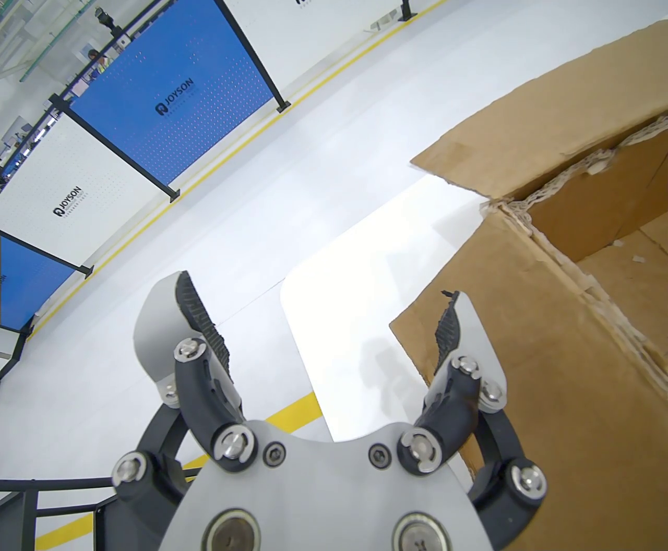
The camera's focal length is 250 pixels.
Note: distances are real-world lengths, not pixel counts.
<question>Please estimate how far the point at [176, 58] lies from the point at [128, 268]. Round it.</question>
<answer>181 centimetres</answer>
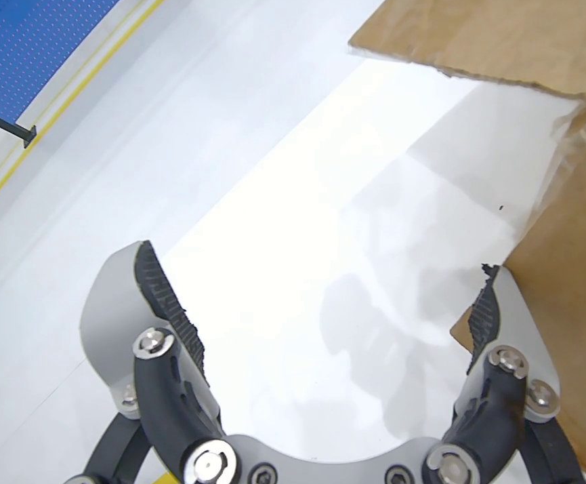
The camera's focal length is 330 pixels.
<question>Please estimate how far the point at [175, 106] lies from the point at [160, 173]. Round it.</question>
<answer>36 centimetres</answer>
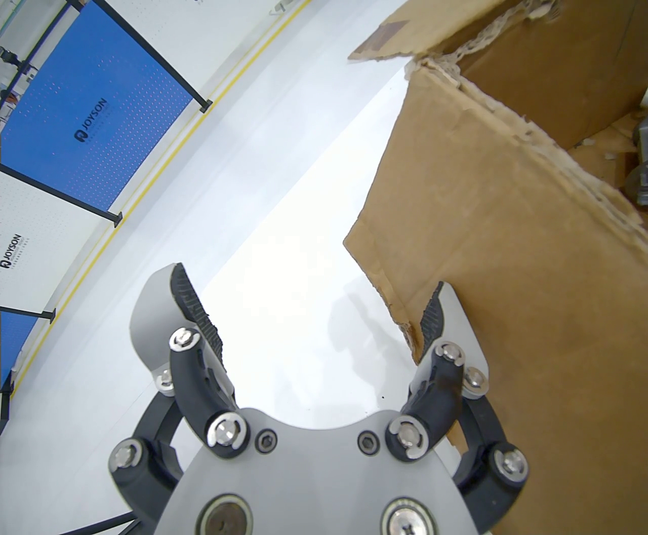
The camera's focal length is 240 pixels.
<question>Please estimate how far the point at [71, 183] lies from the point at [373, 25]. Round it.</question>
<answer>268 centimetres</answer>
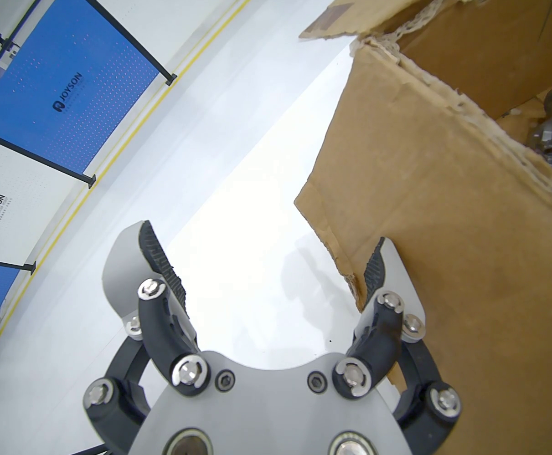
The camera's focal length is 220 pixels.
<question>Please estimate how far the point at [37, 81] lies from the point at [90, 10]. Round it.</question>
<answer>74 centimetres</answer>
